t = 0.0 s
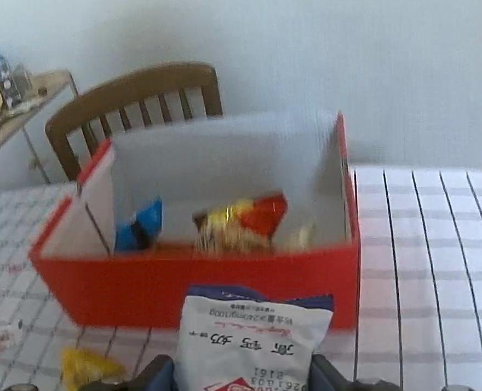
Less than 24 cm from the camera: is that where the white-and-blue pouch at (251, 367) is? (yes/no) yes
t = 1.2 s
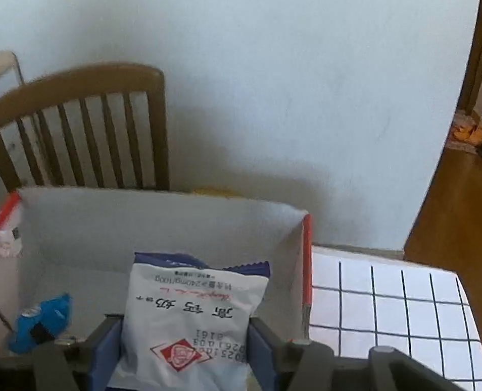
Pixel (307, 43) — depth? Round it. 91 cm
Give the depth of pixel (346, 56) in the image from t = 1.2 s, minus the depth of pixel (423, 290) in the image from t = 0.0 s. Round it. 56 cm
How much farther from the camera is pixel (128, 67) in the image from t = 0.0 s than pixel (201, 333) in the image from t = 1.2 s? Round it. 105 cm
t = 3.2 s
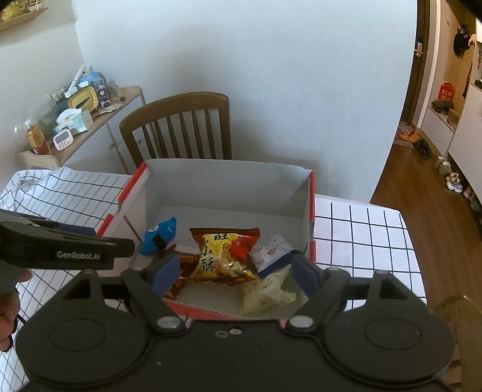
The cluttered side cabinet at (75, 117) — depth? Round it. 67 cm
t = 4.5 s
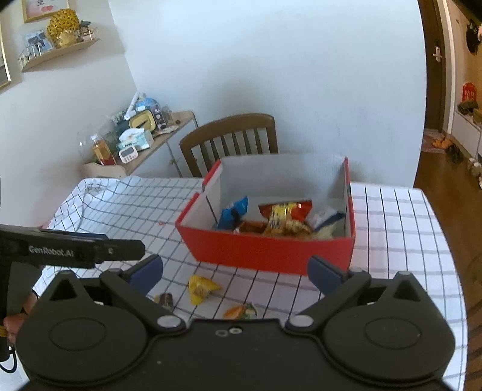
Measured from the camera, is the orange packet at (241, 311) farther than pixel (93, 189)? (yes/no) no
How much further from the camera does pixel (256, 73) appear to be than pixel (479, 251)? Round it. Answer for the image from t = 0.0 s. 78 cm
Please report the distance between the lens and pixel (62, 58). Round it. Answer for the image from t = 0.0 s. 117 cm
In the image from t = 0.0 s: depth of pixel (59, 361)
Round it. 36 cm
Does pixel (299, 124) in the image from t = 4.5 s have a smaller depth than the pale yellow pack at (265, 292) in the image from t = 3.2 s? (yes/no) no
